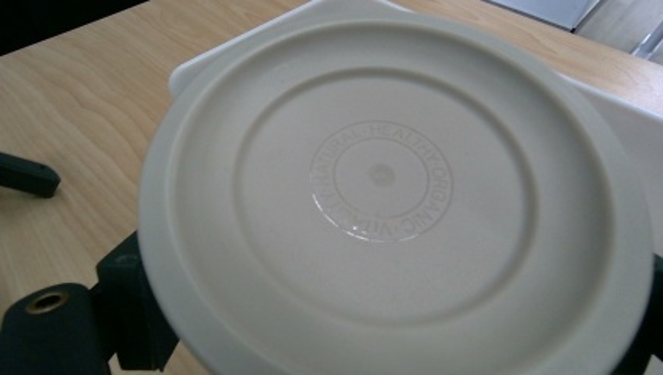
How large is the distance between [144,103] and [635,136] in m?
0.316

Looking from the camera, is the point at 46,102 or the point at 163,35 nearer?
the point at 46,102

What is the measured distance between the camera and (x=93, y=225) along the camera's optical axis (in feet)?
0.691

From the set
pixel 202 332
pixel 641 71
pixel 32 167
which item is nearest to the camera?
pixel 202 332

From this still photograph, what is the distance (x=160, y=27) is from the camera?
34.7 centimetres

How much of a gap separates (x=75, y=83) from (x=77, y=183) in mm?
119

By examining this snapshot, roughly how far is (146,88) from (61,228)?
13.7 cm

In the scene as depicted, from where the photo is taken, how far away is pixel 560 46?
0.333 metres

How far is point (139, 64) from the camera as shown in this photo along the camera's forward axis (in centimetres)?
30.9

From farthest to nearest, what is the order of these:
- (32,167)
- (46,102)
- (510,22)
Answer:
(510,22) → (46,102) → (32,167)

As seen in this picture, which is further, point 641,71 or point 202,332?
point 641,71

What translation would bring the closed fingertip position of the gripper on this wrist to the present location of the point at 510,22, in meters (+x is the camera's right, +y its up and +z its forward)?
(0.182, 0.182, 0.246)

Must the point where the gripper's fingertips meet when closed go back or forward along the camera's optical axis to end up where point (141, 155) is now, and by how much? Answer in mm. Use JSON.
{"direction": "forward", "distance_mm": 132}

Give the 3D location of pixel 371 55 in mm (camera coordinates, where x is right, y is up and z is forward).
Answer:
(11, 35, 90)

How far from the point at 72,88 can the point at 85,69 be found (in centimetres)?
2.7

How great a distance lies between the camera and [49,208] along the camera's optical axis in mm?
218

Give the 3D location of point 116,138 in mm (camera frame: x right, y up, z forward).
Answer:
(-162, 37, 255)

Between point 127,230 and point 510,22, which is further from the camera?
point 510,22

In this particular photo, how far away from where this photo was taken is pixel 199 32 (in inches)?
13.45

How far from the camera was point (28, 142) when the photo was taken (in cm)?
25.2

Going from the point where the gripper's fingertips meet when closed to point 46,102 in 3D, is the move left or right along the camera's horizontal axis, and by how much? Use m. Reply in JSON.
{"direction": "left", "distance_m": 0.244}

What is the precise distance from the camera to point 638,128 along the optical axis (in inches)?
5.60

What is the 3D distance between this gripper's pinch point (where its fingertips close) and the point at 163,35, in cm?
32.8

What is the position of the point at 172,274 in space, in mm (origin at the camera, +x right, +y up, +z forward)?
(-28, -15, 60)

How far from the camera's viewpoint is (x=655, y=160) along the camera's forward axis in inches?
5.60

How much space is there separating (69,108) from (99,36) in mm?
108

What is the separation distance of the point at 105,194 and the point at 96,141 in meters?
0.055
